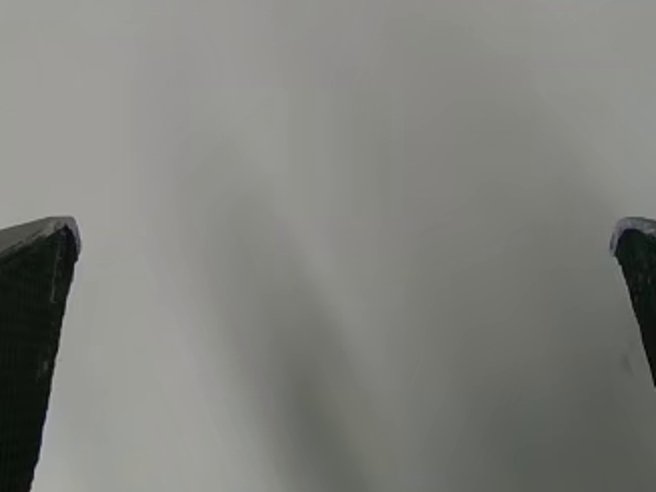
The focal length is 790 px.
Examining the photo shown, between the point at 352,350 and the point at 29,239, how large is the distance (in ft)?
0.391

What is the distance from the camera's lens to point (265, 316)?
0.651 ft

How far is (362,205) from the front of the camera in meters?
0.207

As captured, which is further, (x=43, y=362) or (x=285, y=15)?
(x=285, y=15)

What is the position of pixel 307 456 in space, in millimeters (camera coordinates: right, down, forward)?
(-5, 48, 187)

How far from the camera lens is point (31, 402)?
0.083 metres

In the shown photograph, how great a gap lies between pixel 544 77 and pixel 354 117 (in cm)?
5.4

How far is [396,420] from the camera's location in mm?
189

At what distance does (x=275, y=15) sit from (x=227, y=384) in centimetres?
10.8

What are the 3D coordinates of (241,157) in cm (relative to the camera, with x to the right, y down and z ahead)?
(-2.4, -2.4, 21.3)

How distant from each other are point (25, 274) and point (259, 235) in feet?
0.412

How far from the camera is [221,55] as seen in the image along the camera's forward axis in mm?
226

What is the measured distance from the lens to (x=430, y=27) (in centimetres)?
22.7

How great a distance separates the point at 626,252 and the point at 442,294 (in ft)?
0.312

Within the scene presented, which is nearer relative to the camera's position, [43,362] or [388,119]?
[43,362]

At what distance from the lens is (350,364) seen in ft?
0.636

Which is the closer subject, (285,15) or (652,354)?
(652,354)

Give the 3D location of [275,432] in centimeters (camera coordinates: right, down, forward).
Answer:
(-1.3, 4.3, 18.9)

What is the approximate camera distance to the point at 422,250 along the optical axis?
202 millimetres

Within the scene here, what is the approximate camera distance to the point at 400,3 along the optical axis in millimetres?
231
